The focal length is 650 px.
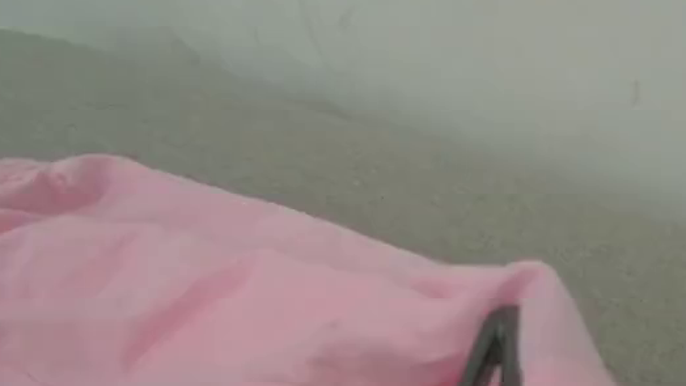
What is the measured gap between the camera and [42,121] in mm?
487

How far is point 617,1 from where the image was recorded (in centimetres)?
37.9

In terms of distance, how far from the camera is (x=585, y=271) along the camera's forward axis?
316mm

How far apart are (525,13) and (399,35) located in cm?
10.9

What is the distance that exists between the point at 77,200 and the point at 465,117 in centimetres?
30.7

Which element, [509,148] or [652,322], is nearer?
[652,322]

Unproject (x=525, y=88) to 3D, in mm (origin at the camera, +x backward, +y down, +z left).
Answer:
(-462, -77, -129)

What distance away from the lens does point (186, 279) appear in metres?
0.22

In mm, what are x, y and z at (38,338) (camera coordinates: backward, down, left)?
(-232, 47, 93)

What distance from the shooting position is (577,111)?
44.8 cm

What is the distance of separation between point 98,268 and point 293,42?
0.36 m

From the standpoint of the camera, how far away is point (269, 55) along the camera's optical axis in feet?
1.98

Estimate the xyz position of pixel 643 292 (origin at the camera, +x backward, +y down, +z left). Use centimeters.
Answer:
(-30.1, 5.0, -14.8)

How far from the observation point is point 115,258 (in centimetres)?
24.5

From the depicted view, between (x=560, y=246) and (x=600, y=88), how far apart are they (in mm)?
149

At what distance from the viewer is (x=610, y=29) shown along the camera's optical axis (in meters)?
0.39

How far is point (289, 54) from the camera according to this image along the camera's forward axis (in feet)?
1.93

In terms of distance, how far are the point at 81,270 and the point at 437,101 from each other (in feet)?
1.10

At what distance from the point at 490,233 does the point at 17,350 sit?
21.4cm
